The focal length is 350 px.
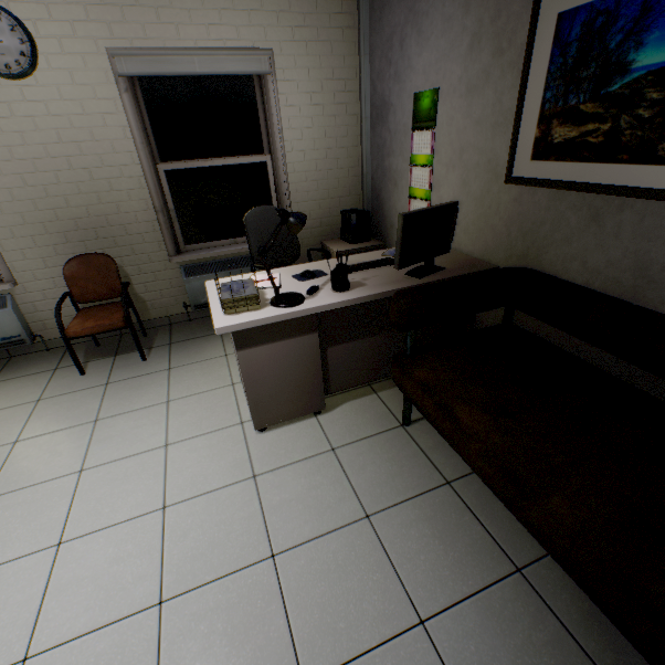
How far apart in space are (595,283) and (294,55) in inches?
129

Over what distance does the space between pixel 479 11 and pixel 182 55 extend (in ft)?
7.71

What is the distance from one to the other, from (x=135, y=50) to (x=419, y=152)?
2440 millimetres

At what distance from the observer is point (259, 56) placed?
323 centimetres

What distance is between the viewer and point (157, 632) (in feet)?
4.70

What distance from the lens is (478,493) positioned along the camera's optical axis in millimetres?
1882

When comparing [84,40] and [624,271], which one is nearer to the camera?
[624,271]

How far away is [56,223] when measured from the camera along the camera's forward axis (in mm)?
3275

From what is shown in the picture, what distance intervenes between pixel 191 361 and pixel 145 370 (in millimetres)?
399

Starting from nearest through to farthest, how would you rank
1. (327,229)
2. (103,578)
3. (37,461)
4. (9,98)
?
(103,578) < (37,461) < (9,98) < (327,229)

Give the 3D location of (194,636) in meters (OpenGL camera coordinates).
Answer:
(-0.56, -1.23, -1.41)

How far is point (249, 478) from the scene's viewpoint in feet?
6.80

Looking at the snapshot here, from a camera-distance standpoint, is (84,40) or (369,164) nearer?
(84,40)

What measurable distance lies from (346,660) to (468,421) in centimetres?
105

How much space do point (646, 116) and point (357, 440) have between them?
2.13 m

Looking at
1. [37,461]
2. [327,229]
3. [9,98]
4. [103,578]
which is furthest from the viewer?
[327,229]

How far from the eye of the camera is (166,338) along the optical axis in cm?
371

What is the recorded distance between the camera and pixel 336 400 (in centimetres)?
264

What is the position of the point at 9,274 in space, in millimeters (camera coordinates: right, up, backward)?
(-2958, 527, -3290)

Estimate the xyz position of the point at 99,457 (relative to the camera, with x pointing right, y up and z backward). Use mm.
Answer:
(-1513, -819, -2305)

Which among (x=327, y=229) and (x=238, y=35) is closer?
(x=238, y=35)

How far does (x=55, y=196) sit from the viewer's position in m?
3.19

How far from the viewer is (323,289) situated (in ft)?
7.43
